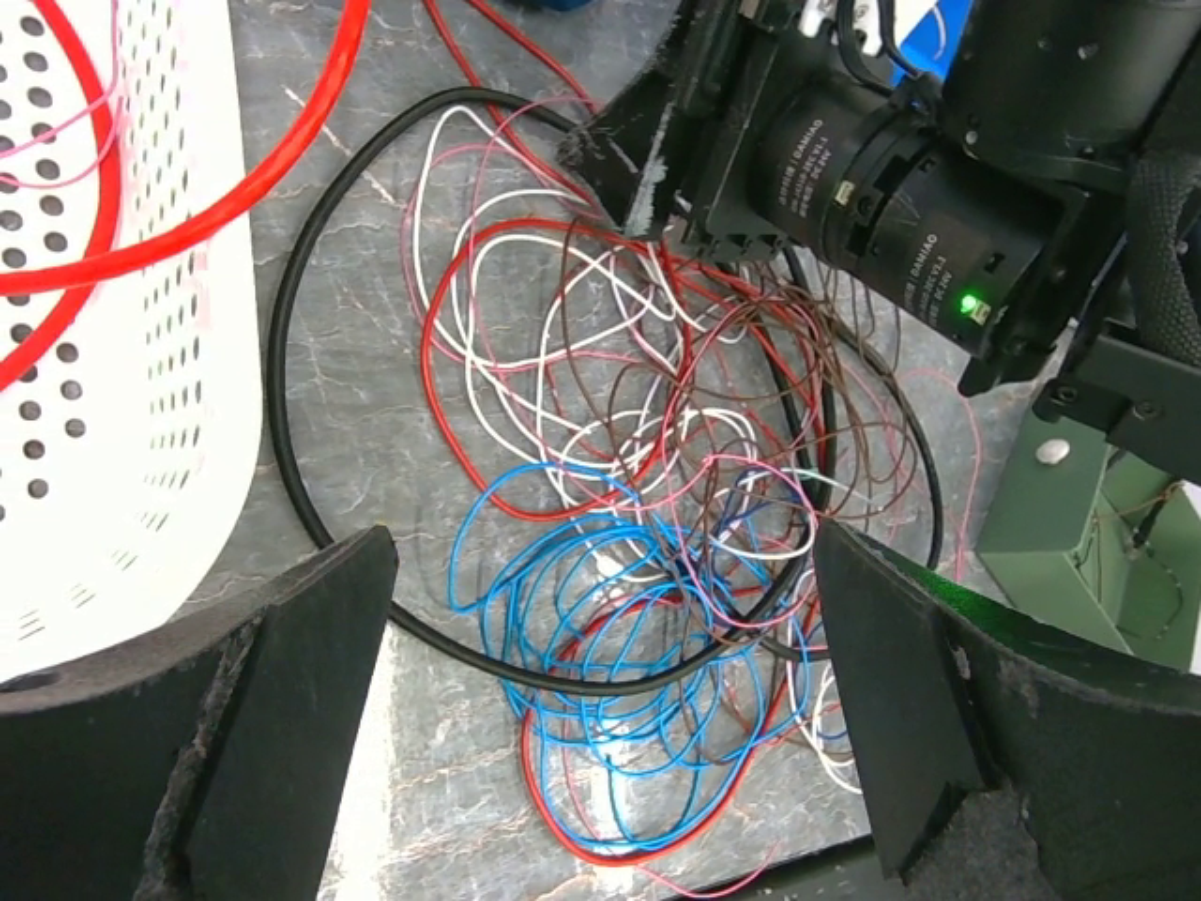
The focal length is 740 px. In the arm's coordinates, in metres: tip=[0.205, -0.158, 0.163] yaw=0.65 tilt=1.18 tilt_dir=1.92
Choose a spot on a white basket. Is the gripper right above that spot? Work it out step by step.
White basket: at (132, 436)
Where the gripper would land: (371, 573)
Error right in the image ≈ -0.081 m
Error up in the image ≈ 0.040 m
Image right, in the arm's axes = (cos(yaw), sin(yaw)) = (cos(0.65), sin(0.65)) = (0.796, 0.605)
Image up, in the arm's axes = (-sin(yaw), cos(yaw)) = (-0.605, 0.796)
Move = error right * image right + error up * image up = -0.081 * (0.796, 0.605) + 0.040 * (-0.605, 0.796) = (-0.089, -0.017) m
Goal = tip + move = (0.205, -0.158) + (-0.089, -0.017) = (0.116, -0.175) m
Length of the move = sqrt((-0.089)^2 + (-0.017)^2) = 0.091 m
Lined up (within 0.02 m)? 0.091 >= 0.02, so no
